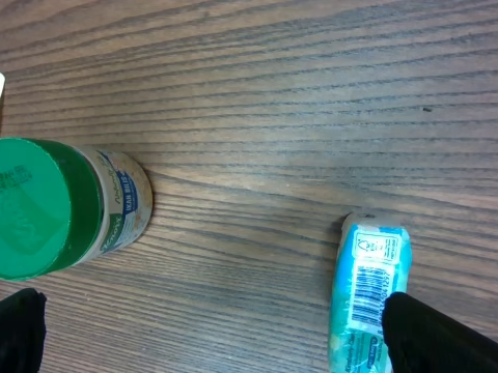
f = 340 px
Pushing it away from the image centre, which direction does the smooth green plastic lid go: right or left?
Left
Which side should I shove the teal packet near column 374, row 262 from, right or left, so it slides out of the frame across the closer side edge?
Left
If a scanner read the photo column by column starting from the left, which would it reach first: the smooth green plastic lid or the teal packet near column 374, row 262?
The smooth green plastic lid
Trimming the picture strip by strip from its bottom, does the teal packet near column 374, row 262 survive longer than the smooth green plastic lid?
No
